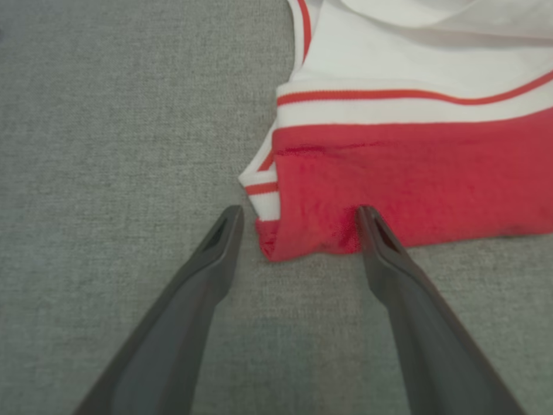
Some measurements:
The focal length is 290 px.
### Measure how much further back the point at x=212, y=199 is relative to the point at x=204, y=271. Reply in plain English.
How much farther the point at x=212, y=199 is than the point at x=204, y=271 from the camera: 0.031 meters.

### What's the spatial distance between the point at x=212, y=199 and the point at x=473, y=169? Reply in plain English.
The distance of the point at x=212, y=199 from the point at x=473, y=169 is about 0.098 meters.

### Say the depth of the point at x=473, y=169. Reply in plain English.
Relative to the camera, the point at x=473, y=169 sits at a depth of 0.102 meters.

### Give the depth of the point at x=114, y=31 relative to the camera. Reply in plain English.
Relative to the camera, the point at x=114, y=31 sits at a depth of 0.142 meters.

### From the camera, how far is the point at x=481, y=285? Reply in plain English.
In this image, the depth of the point at x=481, y=285 is roughly 0.096 meters.

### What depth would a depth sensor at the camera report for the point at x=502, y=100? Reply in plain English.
The picture puts the point at x=502, y=100 at a depth of 0.109 meters.

